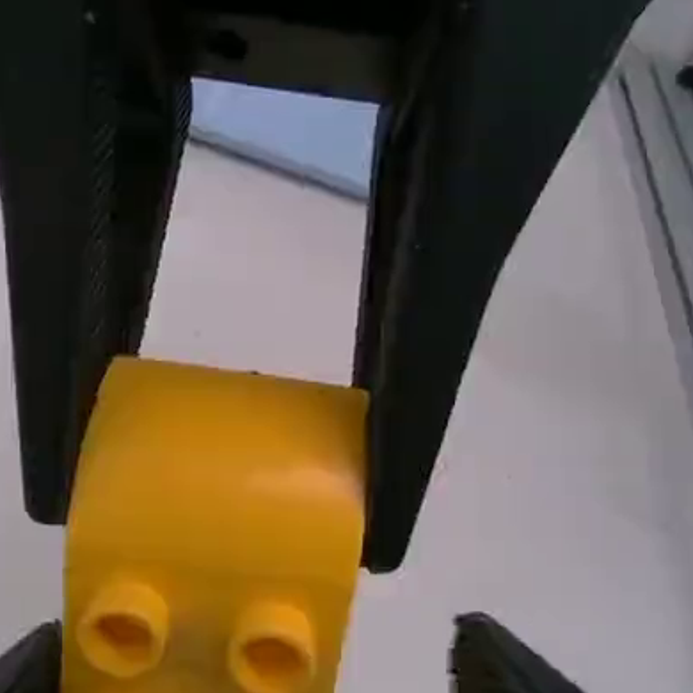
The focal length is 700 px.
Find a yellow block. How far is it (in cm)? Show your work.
Position in the image: (217, 514)
Opposite edges: (67, 567), (348, 608)
Size in pixels = sqrt((348 - 67)^2 + (608 - 567)^2) = 284 px
Real size ≈ 3.1 cm
Depth = focal length * real size / size in pixels = 700 * 3.1 / 284 = 7.6 cm
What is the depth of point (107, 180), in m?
0.075
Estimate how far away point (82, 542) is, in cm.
7.4
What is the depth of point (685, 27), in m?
0.762
